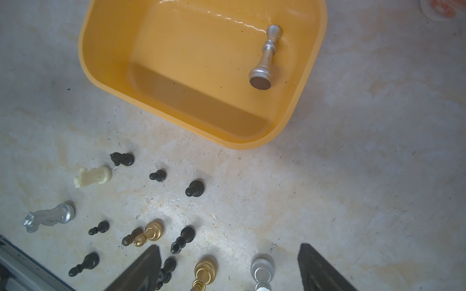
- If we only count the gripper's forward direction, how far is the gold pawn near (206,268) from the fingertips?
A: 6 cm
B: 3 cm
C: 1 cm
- A
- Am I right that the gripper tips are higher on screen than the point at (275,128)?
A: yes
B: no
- B
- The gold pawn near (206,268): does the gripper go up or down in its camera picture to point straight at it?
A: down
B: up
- A
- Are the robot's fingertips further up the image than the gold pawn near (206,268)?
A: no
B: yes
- B
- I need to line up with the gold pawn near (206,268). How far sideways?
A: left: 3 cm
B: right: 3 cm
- A
